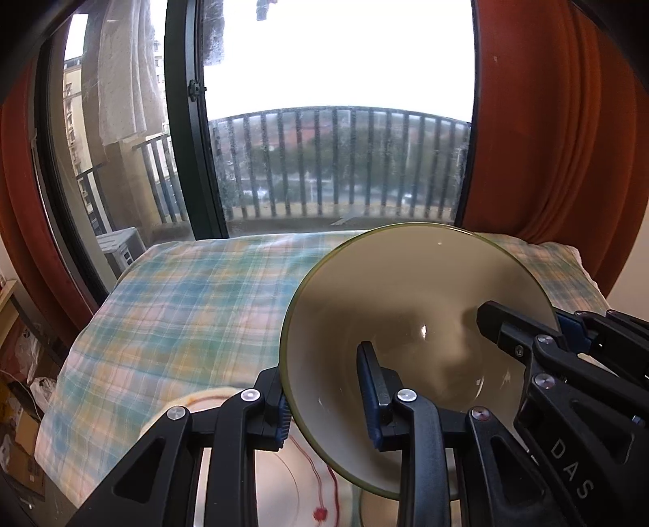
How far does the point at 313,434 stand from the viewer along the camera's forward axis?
0.240 ft

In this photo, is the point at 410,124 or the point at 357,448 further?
the point at 410,124

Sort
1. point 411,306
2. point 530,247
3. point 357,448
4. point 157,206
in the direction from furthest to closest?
point 157,206 → point 530,247 → point 411,306 → point 357,448

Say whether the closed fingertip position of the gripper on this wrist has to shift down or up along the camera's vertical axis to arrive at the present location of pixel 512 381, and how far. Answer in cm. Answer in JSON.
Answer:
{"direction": "down", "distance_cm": 1.8}

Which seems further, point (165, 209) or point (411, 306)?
point (165, 209)

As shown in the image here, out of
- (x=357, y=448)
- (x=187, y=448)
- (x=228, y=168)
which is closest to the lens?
(x=187, y=448)

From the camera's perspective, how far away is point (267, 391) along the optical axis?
0.082m

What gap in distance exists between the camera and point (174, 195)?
1.927 metres

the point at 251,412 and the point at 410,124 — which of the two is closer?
the point at 251,412

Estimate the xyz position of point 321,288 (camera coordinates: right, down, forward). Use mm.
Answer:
(-3, 2, 115)

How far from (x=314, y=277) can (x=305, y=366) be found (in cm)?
4.0

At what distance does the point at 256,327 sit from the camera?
1.051 ft

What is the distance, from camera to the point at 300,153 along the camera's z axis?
0.563m

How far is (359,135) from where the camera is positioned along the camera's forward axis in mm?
525

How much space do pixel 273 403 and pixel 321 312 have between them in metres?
0.050

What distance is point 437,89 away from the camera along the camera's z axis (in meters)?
0.414

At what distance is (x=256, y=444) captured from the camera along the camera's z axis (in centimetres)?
6.6

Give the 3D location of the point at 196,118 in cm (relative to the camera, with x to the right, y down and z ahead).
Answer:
(-32.4, -40.5, 45.3)

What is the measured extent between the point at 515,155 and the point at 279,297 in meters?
0.553

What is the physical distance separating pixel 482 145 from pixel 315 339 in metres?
0.540

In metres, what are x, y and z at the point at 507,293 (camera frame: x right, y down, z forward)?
(0.094, 0.005, 0.106)

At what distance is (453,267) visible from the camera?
123 millimetres

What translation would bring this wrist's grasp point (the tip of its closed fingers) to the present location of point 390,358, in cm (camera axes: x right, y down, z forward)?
(3.6, 0.9, 0.6)

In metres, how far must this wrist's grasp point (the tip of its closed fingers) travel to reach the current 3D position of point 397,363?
0.043

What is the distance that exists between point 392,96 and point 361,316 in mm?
568

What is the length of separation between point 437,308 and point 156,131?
4.490ft

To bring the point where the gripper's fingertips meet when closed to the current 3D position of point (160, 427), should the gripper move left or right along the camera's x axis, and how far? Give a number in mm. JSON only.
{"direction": "left", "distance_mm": 51}
